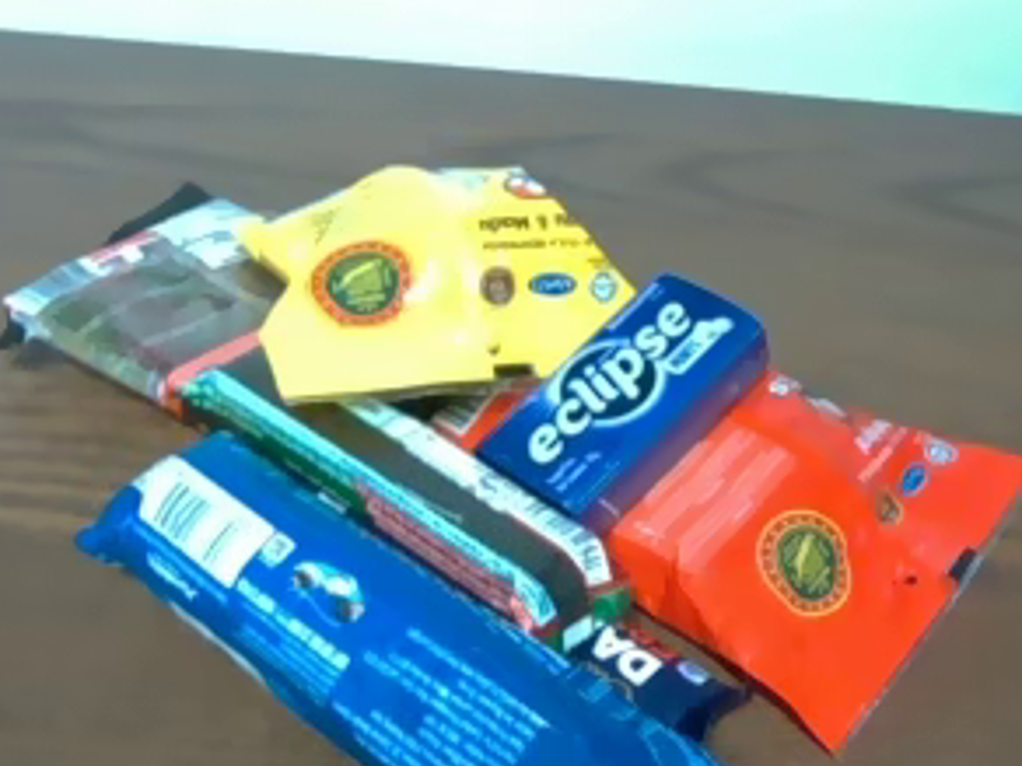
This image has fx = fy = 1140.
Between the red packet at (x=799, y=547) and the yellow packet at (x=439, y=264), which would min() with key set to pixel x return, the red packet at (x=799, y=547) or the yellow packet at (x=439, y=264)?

the yellow packet

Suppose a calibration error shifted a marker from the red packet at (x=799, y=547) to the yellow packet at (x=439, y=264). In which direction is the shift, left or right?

left

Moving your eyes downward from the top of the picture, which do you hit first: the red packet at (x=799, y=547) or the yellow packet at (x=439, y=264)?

the yellow packet

